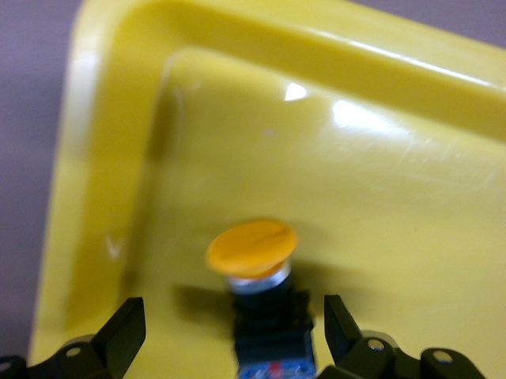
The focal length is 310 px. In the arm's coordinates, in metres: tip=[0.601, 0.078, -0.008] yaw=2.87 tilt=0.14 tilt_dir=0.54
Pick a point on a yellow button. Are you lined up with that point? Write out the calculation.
Yellow button: pixel (254, 274)
Where the gripper would land: (234, 301)
Error right in the image ≈ 0.014 m
Error up in the image ≈ 0.035 m
Image right, in the arm's axes = (cos(yaw), sin(yaw)) = (cos(2.87), sin(2.87)) = (-0.963, 0.268)
Image up, in the arm's axes = (-sin(yaw), cos(yaw)) = (-0.268, -0.963)
Move = error right · image right + error up · image up = 0.014 · (-0.963, 0.268) + 0.035 · (-0.268, -0.963) = (-0.023, -0.030) m
New position = tip + move = (0.601, 0.078) + (-0.023, -0.030) = (0.578, 0.048) m
Distance to move = √((-0.023)² + (-0.030)²) = 0.038 m
Lined up (within 0.02 m)? 0.038 ≥ 0.02, so no
